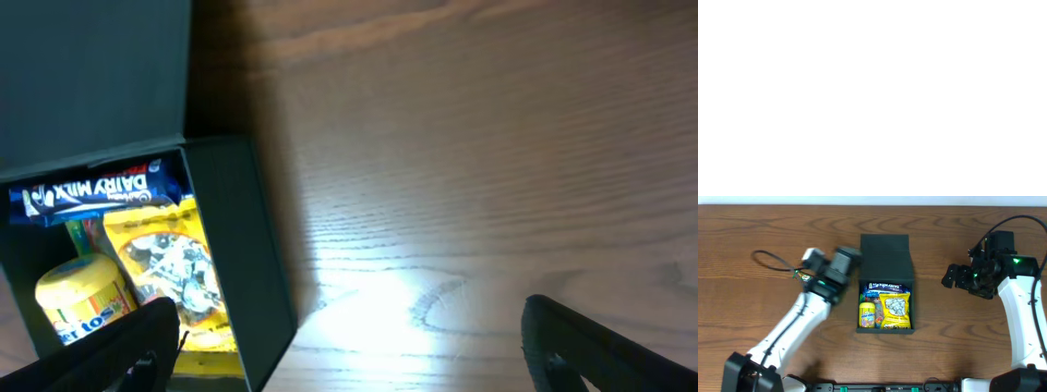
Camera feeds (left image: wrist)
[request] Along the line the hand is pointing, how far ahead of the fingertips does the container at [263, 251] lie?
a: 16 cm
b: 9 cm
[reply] a
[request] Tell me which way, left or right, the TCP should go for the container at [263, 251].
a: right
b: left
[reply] b
